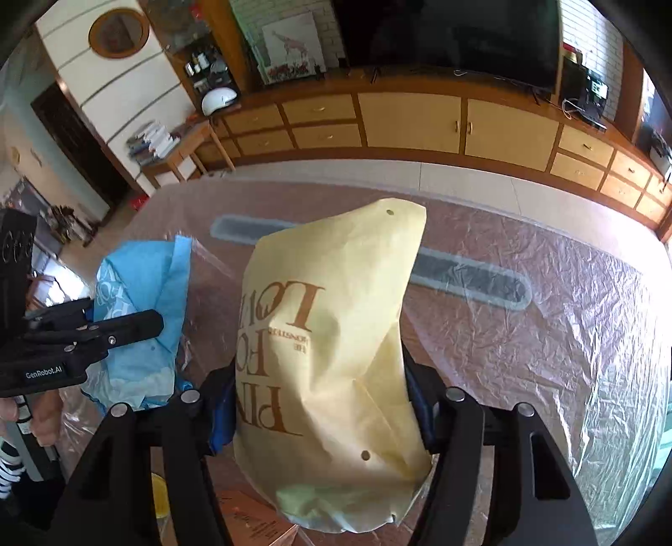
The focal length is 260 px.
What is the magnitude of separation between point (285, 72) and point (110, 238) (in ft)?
7.63

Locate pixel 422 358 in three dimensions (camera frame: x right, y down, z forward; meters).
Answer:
(0.057, 0.044, 0.138)

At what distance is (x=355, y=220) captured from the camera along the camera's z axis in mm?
92

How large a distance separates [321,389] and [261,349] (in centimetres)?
2.3

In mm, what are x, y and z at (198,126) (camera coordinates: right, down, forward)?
(-892, -1108, 1414)

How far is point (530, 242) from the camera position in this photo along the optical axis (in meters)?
0.15

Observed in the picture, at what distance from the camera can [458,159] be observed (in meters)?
1.24

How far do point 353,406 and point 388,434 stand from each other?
0.61 inches

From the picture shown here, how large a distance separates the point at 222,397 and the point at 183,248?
0.10 m

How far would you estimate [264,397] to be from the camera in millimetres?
75

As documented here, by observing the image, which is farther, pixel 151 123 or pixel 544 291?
pixel 151 123

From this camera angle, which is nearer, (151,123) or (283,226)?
(283,226)

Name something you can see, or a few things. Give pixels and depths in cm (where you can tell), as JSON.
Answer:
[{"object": "yellow paper bag", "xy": [331, 357], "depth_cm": 7.6}, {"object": "small wooden side table", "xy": [181, 155], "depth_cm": 132.2}, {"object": "long wooden cabinet", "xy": [412, 122], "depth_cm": 115.4}, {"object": "dark television", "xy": [454, 38]}]

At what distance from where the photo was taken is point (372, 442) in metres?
0.07

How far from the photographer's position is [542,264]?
0.463 feet

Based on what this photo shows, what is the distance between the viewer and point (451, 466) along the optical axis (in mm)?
46

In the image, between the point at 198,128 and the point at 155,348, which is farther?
the point at 198,128

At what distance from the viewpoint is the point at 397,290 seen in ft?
0.29
